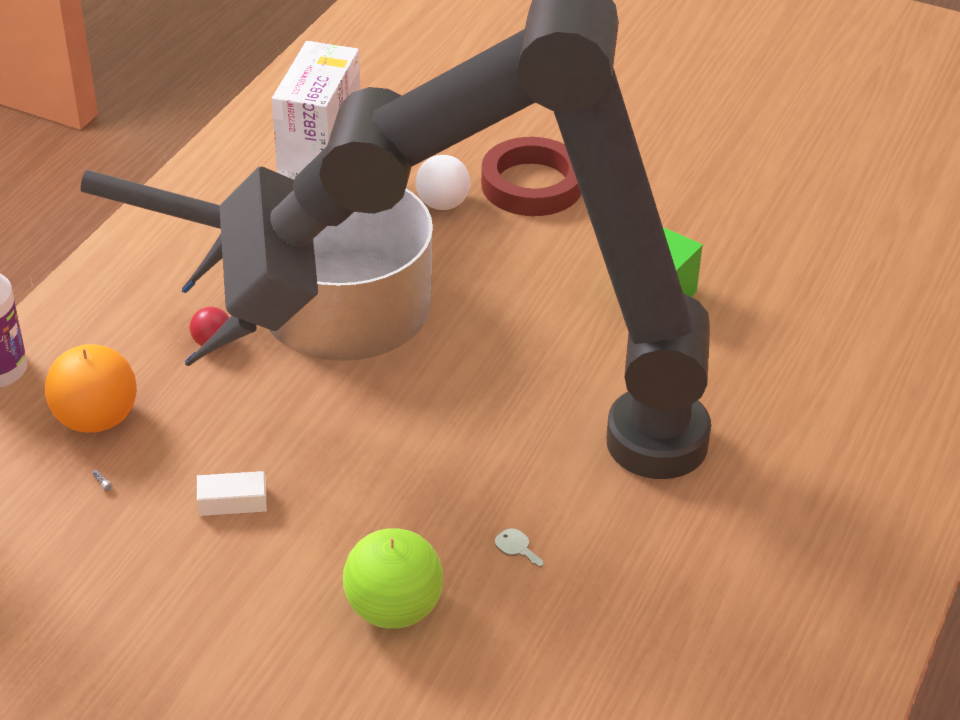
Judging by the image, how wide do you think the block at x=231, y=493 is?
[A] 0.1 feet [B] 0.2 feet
[A] 0.1 feet
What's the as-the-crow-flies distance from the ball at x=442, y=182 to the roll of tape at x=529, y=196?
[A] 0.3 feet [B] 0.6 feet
[A] 0.3 feet
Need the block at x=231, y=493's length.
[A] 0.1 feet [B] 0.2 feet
[B] 0.2 feet
